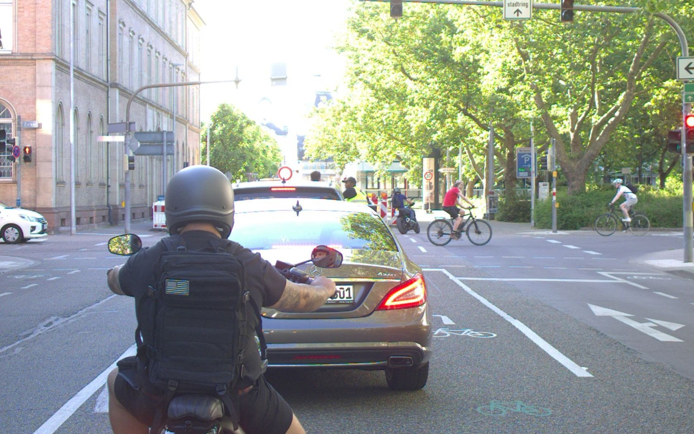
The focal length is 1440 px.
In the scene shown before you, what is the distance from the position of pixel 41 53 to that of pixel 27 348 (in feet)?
116

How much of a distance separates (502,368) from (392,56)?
2526 inches

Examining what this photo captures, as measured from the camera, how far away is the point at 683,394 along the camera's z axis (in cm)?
1102

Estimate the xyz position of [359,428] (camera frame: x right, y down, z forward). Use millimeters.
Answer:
(83, 1350, 9231)

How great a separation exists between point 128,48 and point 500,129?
22.3 m

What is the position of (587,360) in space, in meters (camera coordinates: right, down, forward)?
(2.17, 1.28, 12.98)

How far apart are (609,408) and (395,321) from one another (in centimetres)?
173

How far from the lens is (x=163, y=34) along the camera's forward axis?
7233cm

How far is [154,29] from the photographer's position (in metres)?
68.7

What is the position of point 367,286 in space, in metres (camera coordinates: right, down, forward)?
(0.14, 0.47, 9.82)

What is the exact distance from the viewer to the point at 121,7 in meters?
60.4

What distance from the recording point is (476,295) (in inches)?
814

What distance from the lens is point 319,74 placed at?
51744mm

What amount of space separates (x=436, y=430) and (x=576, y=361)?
3972 millimetres

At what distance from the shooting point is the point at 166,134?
212 feet

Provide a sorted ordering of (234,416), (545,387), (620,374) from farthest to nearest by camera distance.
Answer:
(620,374), (545,387), (234,416)

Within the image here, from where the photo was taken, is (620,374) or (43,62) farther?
(43,62)

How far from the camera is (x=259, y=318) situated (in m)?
5.10

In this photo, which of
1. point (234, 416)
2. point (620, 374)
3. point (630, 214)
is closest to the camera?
point (234, 416)

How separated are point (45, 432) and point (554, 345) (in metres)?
6.30

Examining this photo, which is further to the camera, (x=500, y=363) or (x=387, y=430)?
(x=500, y=363)

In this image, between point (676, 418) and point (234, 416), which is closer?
point (234, 416)

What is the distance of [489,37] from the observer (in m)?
59.2
